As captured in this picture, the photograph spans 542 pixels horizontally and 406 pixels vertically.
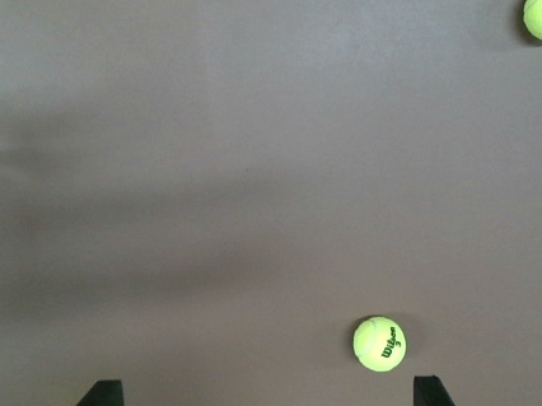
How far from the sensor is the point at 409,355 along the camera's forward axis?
677 millimetres

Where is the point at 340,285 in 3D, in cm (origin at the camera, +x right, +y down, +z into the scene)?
(9.4, 11.2, 66.0)

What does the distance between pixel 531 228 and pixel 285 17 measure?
0.417m

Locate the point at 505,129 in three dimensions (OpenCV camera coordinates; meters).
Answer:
(0.297, -0.093, 0.604)

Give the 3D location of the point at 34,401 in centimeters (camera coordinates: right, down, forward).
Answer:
(-33.8, 28.5, 72.1)

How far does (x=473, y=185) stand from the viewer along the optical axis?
62.1cm

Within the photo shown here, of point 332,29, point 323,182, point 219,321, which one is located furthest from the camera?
point 219,321

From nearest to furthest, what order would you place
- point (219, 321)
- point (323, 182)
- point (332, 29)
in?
point (332, 29) < point (323, 182) < point (219, 321)

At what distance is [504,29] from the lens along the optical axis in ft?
1.897

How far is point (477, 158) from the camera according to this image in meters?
0.614

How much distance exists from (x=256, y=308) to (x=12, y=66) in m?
0.433

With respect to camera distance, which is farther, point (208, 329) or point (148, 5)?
point (208, 329)

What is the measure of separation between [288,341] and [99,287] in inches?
10.50

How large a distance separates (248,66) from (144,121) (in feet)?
0.484

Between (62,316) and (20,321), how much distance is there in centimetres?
5.9

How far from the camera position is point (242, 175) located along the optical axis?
635 millimetres

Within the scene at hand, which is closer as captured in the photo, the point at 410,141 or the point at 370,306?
the point at 410,141

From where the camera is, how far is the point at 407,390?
2.261 ft

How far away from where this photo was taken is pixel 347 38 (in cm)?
59.1

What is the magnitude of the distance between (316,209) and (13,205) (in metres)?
0.394

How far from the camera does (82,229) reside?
0.662 metres

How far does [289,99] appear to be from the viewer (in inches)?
24.07
